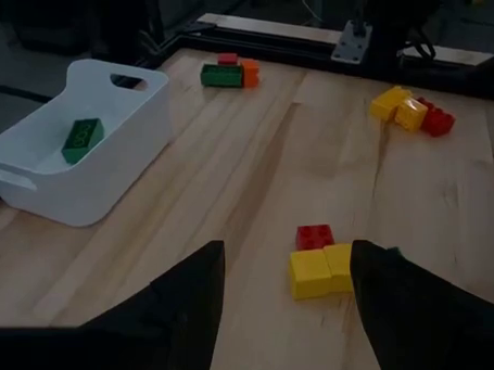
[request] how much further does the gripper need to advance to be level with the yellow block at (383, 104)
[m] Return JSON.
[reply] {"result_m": 0.417}
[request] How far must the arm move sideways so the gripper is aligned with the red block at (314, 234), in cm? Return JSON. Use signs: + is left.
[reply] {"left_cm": -4.0}
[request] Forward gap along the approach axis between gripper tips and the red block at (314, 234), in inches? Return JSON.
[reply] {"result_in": 8.0}
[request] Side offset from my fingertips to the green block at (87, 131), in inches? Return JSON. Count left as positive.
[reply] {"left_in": 8.8}
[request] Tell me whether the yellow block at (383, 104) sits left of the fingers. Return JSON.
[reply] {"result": false}
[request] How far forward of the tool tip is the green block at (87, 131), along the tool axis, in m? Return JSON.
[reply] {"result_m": 0.334}
